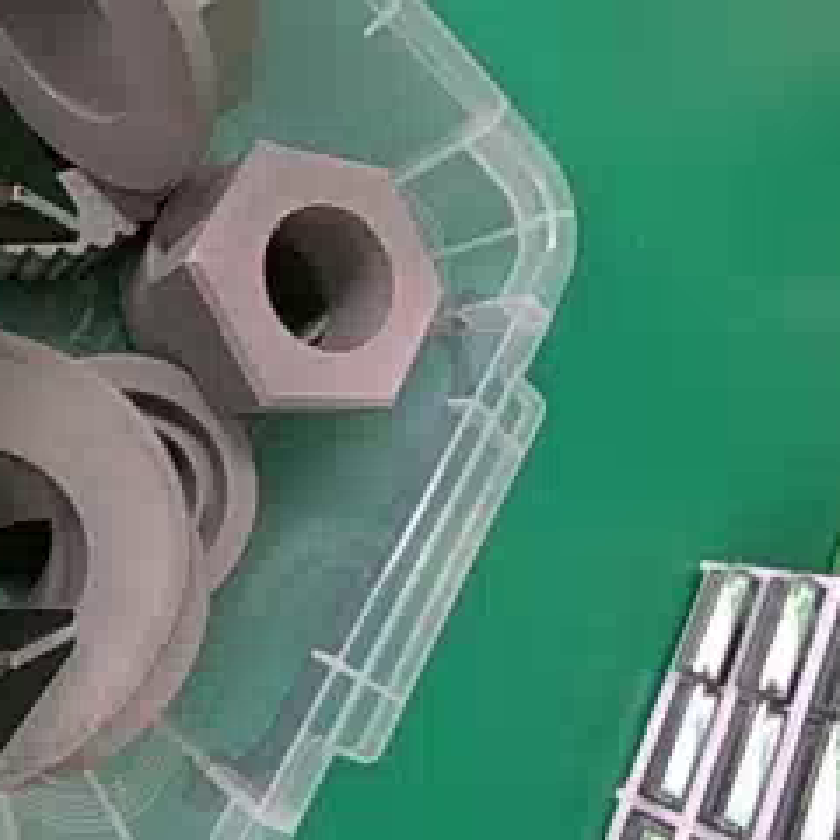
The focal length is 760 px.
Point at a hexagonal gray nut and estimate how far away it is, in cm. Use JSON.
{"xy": [327, 271], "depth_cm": 30.5}
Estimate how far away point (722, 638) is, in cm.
46.9
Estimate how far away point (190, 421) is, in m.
0.283
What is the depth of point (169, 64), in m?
0.203
